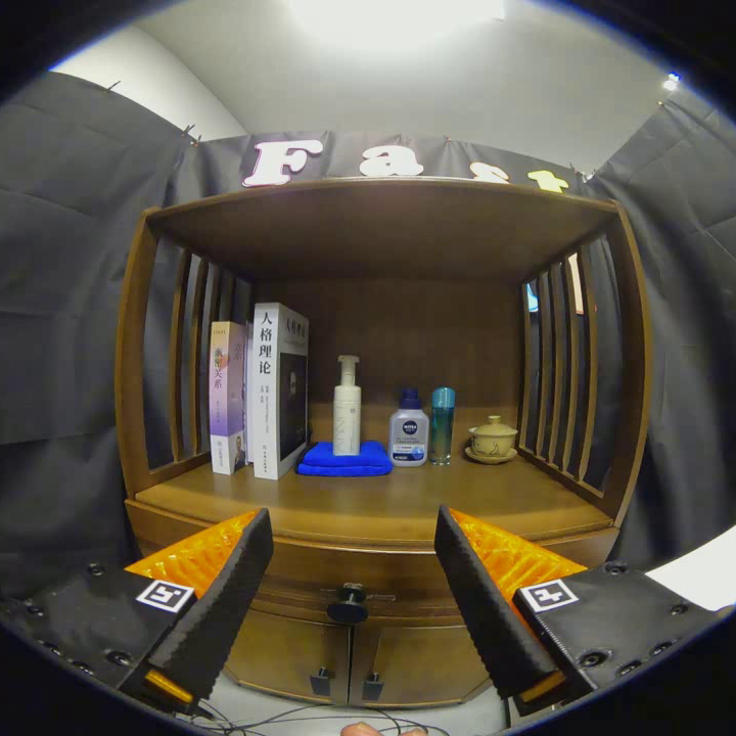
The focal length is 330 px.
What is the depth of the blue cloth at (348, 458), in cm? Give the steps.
True size: about 12.8 cm
Edge pixels: (300, 460), (388, 458)
Size in the image = sqrt((388 - 300)^2 + (460 - 458)^2) = 88 px
Depth = focal length * true size / size in the image = 330 * 12.8 / 88 = 48.0 cm
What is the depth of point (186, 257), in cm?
41.0
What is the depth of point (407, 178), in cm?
27.0
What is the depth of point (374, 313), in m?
0.633
